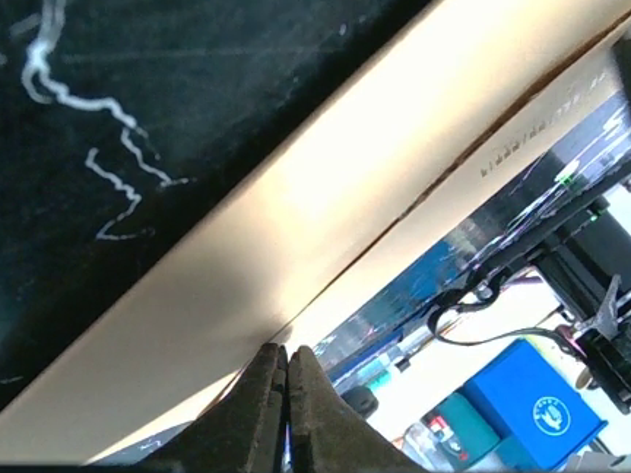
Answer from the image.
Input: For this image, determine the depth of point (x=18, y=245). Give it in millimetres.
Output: 49
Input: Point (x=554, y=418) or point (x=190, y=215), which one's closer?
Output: point (x=190, y=215)
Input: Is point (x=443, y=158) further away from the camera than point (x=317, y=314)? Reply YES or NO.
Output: NO
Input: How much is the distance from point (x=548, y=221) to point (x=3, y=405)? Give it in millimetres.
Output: 378
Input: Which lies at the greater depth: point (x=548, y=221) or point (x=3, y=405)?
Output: point (x=548, y=221)
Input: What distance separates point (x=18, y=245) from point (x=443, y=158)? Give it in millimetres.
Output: 67
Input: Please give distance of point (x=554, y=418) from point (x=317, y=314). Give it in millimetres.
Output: 2772
